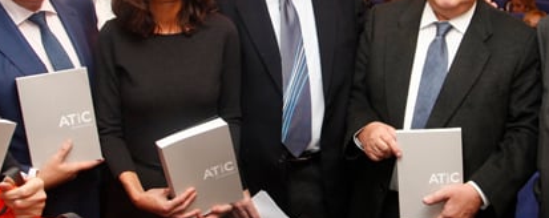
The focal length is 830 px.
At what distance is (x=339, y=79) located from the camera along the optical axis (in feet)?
8.69

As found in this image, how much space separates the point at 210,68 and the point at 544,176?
998 mm

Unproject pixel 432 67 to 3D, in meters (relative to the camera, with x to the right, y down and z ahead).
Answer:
(0.46, -0.12, 2.40)

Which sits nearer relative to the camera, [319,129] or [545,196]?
[545,196]

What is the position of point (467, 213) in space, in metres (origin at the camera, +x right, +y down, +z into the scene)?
(0.53, 0.29, 2.28)

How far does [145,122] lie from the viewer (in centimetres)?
244

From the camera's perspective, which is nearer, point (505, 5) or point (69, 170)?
point (69, 170)

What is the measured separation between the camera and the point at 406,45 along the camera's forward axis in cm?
247

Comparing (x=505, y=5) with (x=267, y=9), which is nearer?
(x=267, y=9)

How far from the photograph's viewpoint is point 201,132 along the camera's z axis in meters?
2.25

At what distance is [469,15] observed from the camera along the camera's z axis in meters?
2.40

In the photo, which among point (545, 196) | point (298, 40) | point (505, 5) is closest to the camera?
point (545, 196)

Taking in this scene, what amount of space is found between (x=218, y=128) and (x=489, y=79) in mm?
774

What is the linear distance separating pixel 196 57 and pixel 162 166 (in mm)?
337

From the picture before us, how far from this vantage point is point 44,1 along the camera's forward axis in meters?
2.63

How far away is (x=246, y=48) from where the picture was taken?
2640 millimetres

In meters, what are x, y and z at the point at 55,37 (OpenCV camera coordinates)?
(-0.66, -0.22, 2.61)

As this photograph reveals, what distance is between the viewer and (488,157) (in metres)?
2.34

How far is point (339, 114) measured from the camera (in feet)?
8.67

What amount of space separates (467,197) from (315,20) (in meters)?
0.79

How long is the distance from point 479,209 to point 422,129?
0.28 metres

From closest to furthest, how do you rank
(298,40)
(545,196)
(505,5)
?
(545,196)
(298,40)
(505,5)

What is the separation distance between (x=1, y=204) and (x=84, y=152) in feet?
1.04
